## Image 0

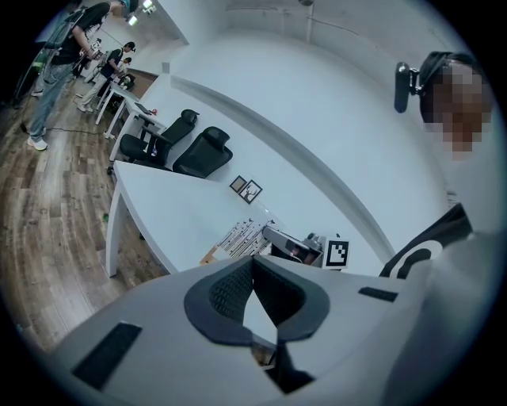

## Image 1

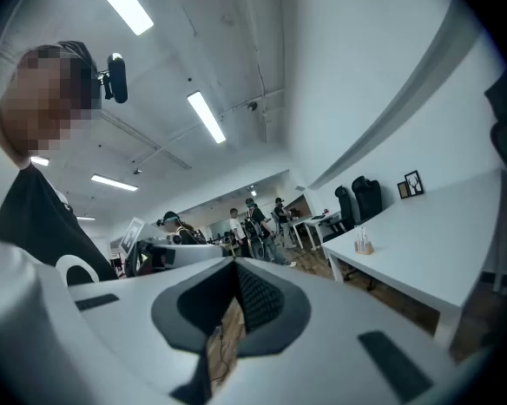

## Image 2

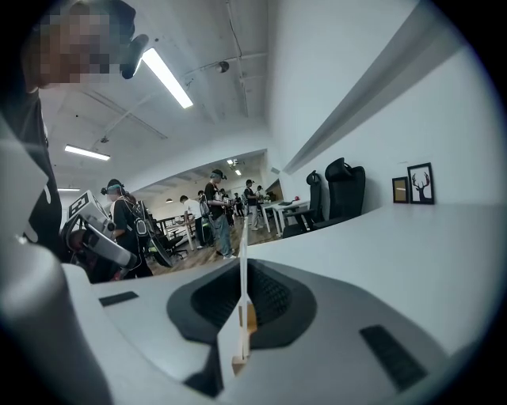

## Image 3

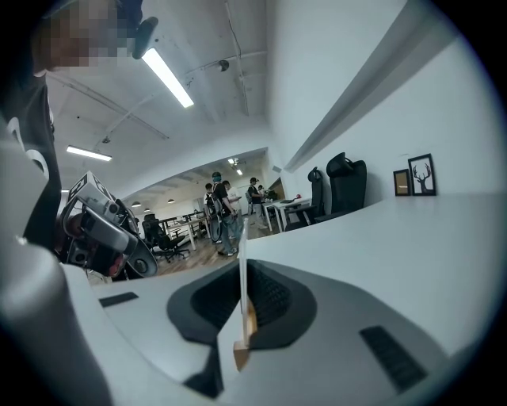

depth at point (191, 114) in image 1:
211.7 cm
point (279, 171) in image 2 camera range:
281.2 cm
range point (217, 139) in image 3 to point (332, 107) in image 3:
284.4 cm
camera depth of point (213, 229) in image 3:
206.6 cm
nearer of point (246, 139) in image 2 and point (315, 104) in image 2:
point (315, 104) in image 2
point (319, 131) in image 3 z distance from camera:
106.2 cm
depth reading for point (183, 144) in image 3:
294.4 cm
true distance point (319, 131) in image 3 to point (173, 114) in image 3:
318.6 cm
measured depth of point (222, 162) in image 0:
109.3 cm
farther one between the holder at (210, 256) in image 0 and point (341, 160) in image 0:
point (341, 160) in image 0
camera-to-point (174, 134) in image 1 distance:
243.2 cm
